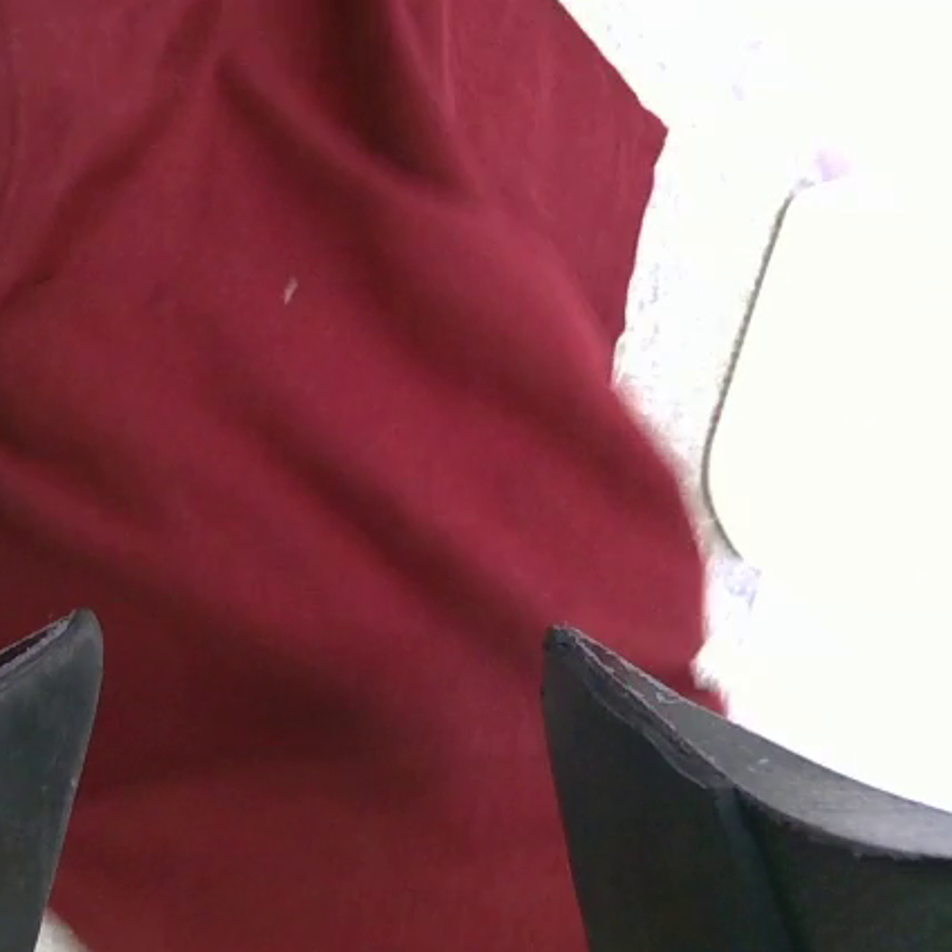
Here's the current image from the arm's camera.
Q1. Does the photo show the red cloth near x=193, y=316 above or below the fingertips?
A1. above

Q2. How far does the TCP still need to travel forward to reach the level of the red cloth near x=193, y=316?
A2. 16.9 cm

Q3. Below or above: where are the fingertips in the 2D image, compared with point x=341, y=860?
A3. above

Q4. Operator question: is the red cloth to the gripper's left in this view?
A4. yes

